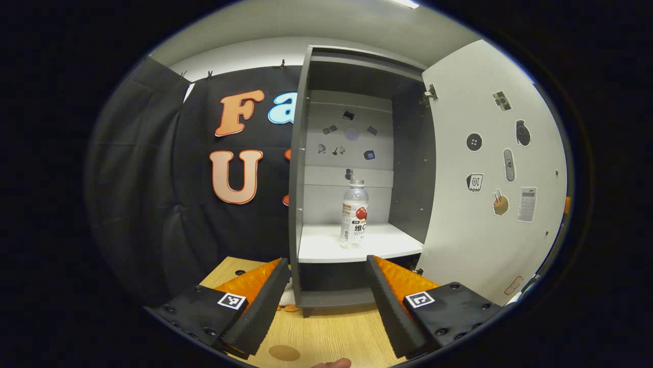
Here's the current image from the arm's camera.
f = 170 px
Q1. What's the length of the vector from the point at (274, 276) to the point at (417, 195)?
A: 491 millimeters
B: 126 millimeters
C: 248 millimeters
D: 972 millimeters
A1. A

Q2. Camera-to-point at (374, 136) range?
A: 642 millimeters
B: 935 millimeters
C: 441 millimeters
A2. A

Q3. Say whether the point at (438, 115) is located less than 200 millimeters from the camera that shot this.
A: Yes
B: No
A3. B

